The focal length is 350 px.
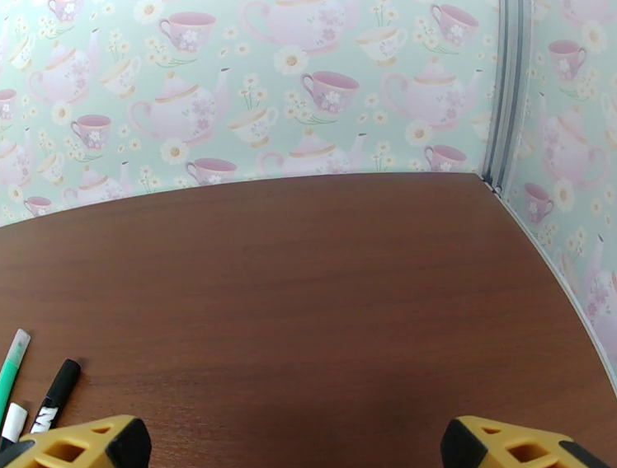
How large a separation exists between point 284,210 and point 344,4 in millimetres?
258

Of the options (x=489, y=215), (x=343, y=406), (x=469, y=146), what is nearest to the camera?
(x=343, y=406)

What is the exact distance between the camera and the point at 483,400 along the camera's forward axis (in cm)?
18.4

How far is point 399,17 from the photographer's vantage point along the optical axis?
346 mm

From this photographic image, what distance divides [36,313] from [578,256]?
0.584 meters

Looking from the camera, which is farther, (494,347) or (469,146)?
(469,146)

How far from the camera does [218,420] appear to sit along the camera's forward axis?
0.184 m

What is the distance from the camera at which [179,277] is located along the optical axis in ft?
0.948

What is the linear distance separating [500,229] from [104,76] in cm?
50.6

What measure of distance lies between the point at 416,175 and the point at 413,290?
0.200 m

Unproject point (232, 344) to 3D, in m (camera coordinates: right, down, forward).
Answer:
(-0.053, 0.077, 0.231)

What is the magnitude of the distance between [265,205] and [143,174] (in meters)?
0.203

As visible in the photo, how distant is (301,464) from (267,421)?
0.114 ft

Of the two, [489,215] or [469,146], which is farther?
[469,146]

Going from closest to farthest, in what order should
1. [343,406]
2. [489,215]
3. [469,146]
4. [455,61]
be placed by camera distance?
[343,406] < [489,215] < [455,61] < [469,146]

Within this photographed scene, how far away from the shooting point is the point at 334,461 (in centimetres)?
16.2

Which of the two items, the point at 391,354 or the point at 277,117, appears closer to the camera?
the point at 391,354

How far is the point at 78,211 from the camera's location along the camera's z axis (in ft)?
1.326

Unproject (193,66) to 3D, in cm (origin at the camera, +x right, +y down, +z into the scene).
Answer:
(-13.7, -20.6, 36.7)

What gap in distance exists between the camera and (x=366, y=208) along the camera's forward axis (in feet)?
1.186

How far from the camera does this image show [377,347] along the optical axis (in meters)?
0.225

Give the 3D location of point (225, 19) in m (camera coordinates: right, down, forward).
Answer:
(-0.095, -0.254, 0.337)

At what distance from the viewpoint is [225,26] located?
342 millimetres
